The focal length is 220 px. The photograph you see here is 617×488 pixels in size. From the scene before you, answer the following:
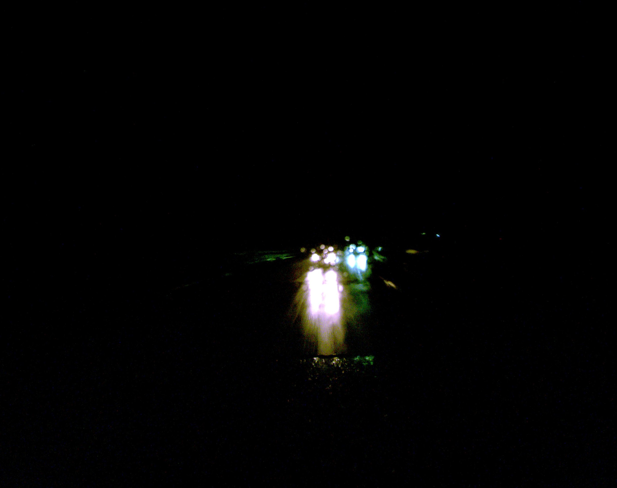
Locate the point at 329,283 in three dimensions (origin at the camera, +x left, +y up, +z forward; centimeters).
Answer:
(-87, -165, 958)

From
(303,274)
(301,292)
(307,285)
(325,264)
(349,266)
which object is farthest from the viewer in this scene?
(325,264)

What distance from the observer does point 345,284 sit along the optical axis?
30.6 ft

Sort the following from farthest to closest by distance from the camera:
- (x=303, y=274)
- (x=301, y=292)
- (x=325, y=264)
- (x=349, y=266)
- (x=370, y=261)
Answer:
1. (x=370, y=261)
2. (x=325, y=264)
3. (x=349, y=266)
4. (x=303, y=274)
5. (x=301, y=292)

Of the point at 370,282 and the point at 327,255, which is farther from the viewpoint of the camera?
the point at 327,255

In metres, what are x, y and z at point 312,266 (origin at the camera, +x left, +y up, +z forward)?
(-0.20, -1.45, 15.56)

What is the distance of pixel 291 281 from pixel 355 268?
589cm

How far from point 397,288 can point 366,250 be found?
27.3 meters

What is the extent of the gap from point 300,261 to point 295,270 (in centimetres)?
718

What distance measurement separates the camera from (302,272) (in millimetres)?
13304

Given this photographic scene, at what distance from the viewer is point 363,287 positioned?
335 inches

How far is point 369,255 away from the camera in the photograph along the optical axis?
83.8 feet

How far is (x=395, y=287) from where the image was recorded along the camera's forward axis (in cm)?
791

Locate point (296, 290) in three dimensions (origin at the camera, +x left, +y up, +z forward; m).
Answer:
(0.52, -1.67, 8.20)

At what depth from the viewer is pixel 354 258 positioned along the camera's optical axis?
2298 centimetres

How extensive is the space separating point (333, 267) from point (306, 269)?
9.50ft

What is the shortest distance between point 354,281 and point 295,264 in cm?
938

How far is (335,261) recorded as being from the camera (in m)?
16.5

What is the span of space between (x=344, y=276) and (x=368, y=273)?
1.51m

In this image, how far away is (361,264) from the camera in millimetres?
16839

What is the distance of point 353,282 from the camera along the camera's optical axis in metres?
9.74

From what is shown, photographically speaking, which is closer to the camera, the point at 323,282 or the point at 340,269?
the point at 323,282

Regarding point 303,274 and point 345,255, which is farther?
point 345,255
